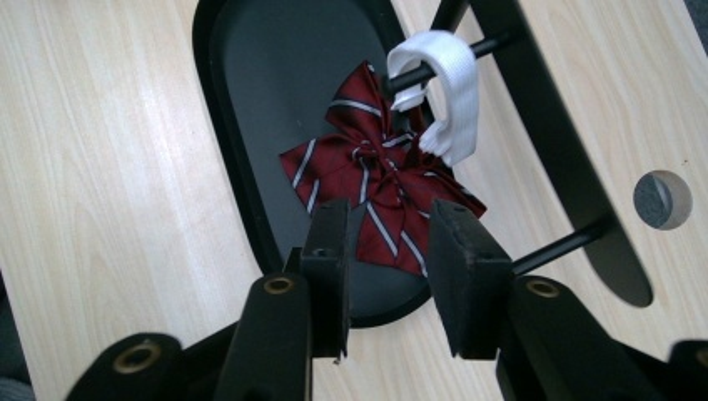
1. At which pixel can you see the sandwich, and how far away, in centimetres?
Can't see any sandwich.
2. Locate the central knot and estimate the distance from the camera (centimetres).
column 373, row 154, 25.6 cm
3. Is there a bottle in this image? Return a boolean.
False
